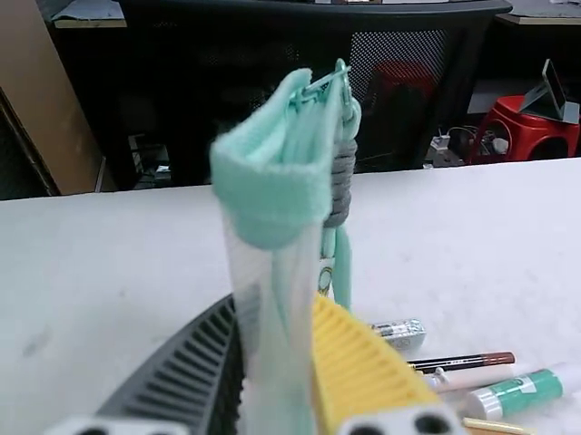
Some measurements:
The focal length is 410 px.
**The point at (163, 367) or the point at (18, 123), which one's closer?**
point at (163, 367)

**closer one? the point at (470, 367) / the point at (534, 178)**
point at (470, 367)

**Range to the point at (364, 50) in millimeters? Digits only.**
513

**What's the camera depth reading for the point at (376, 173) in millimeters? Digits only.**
518

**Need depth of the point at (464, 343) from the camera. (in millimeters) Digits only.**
312

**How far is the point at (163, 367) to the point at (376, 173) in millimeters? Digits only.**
454

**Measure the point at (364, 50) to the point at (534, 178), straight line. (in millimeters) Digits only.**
269

